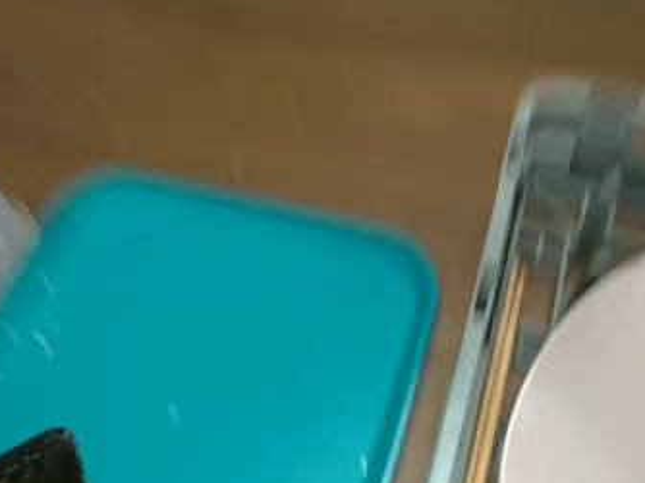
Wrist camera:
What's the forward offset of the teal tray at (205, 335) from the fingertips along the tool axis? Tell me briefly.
The teal tray at (205, 335): 28.9 centimeters.
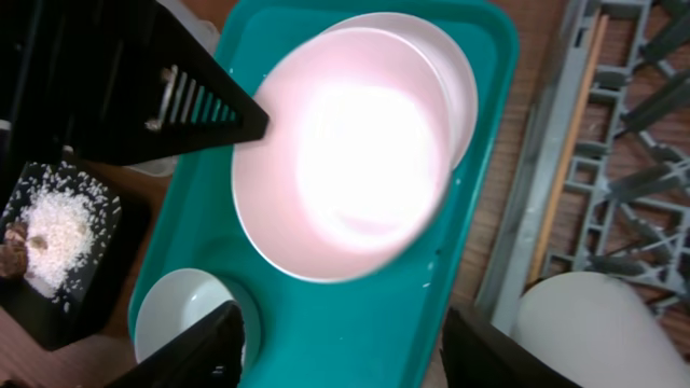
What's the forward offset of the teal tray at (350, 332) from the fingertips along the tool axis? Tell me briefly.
The teal tray at (350, 332): 15.4 centimeters.
